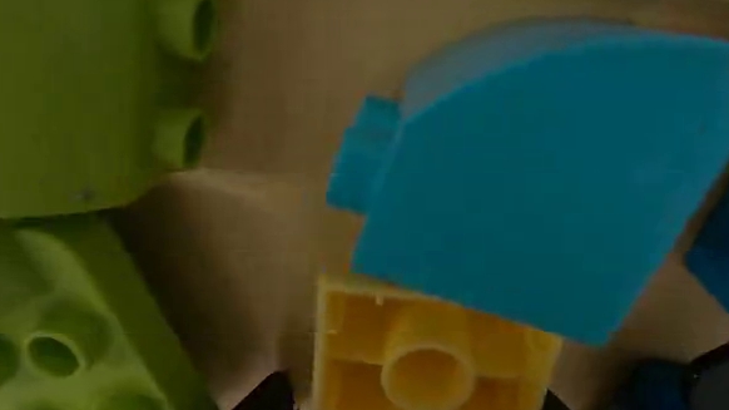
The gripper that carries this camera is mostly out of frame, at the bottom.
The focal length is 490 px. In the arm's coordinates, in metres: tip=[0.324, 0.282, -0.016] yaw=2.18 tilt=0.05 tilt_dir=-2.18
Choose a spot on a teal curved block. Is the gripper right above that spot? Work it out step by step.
Teal curved block: pixel (559, 176)
Where the gripper would land: (396, 395)
Offset right in the picture: about 0.016 m
Offset up in the picture: about 0.054 m
Picture right, in the arm's axes = (cos(yaw), sin(yaw)) = (cos(2.18), sin(2.18)) = (-0.572, 0.820)
Picture up, in the arm's axes = (-sin(yaw), cos(yaw)) = (-0.820, -0.572)
Move = offset right * picture right + offset up * picture up = 0.016 * (-0.572, 0.820) + 0.054 * (-0.820, -0.572) = (-0.053, -0.018) m
Target = tip + move = (0.324, 0.282) + (-0.053, -0.018) = (0.271, 0.264) m
Distance to move = sqrt((-0.053)^2 + (-0.018)^2) = 0.056 m
Lined up (within 0.02 m)? 0.056 >= 0.02, so no
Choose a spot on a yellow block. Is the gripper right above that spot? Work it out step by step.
Yellow block: pixel (421, 394)
Where the gripper would land: (396, 395)
Offset right in the picture: about 0.003 m
Offset up in the picture: about 0.021 m
Picture right, in the arm's axes = (cos(yaw), sin(yaw)) = (cos(2.18), sin(2.18)) = (-0.572, 0.820)
Picture up, in the arm's axes = (-sin(yaw), cos(yaw)) = (-0.820, -0.572)
Move = offset right * picture right + offset up * picture up = 0.003 * (-0.572, 0.820) + 0.021 * (-0.820, -0.572) = (-0.019, -0.010) m
Target = tip + move = (0.324, 0.282) + (-0.019, -0.010) = (0.305, 0.272) m
Distance to move = sqrt((-0.019)^2 + (-0.010)^2) = 0.021 m
Lined up (within 0.02 m)? 0.021 >= 0.02, so no
